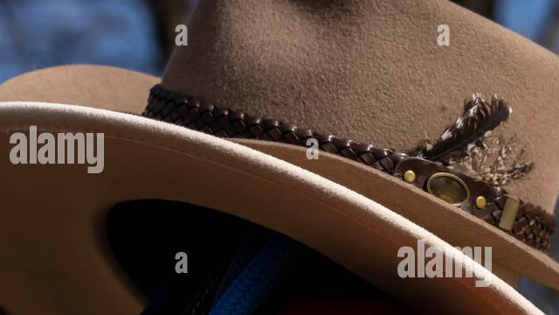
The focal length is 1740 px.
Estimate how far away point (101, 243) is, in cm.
83.4
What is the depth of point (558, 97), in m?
0.81
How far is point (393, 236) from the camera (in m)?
0.69
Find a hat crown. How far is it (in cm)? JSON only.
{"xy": [369, 59], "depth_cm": 76.3}
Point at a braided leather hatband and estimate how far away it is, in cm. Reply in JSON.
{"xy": [372, 156], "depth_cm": 74.3}
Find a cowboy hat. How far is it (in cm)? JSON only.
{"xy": [311, 169], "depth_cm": 73.2}
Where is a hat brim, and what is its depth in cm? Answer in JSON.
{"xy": [150, 158], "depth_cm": 73.0}
